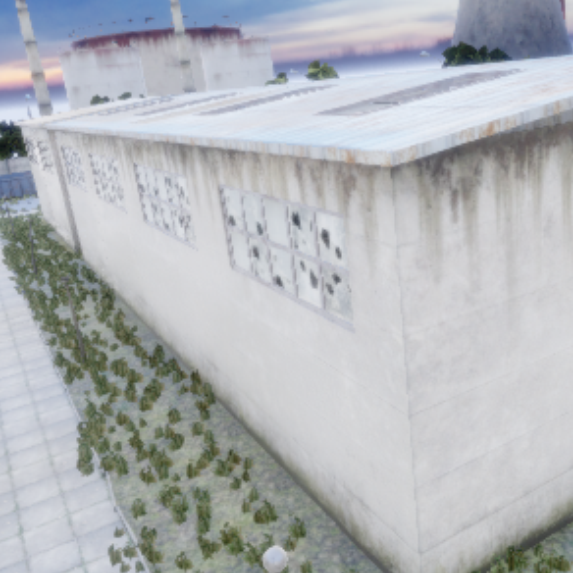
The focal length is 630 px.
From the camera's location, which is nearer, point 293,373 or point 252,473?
point 293,373

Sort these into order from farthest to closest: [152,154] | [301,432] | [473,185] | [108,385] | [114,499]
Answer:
1. [108,385]
2. [152,154]
3. [114,499]
4. [301,432]
5. [473,185]

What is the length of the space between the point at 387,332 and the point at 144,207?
1450 centimetres

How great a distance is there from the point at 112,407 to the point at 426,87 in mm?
13383

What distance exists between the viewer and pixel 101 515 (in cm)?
1507

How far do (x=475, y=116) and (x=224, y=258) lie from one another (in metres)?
8.16

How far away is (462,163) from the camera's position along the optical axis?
9038 mm

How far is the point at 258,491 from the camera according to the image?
14996 mm

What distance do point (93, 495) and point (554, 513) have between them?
1068cm

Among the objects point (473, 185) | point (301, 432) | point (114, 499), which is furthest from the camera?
point (114, 499)

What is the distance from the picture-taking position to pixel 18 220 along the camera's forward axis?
55.9 metres

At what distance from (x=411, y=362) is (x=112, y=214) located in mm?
20409

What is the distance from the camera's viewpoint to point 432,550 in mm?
10632

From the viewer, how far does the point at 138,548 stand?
44.4 feet

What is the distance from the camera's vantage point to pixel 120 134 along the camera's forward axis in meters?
20.5

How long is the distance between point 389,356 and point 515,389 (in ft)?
8.70

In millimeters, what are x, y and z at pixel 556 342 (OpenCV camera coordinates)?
(4891, 999, 10921)

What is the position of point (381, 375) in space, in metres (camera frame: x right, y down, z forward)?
(1.59, 1.44, 10.13)

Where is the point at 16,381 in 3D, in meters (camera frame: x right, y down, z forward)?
(-9.39, 3.34, 23.16)

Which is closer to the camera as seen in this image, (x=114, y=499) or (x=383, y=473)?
(x=383, y=473)

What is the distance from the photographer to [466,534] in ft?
35.9

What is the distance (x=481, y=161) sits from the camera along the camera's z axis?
920 cm

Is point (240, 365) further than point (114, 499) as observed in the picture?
Yes
